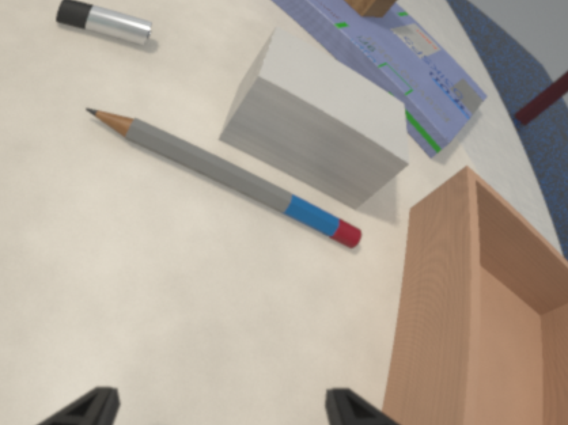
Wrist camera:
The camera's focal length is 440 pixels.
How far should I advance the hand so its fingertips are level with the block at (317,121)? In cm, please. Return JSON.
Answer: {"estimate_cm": 11.1}
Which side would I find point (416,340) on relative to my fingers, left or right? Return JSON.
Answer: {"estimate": "right"}
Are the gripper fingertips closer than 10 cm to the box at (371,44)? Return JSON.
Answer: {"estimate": false}
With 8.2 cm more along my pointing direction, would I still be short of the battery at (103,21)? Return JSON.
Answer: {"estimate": true}
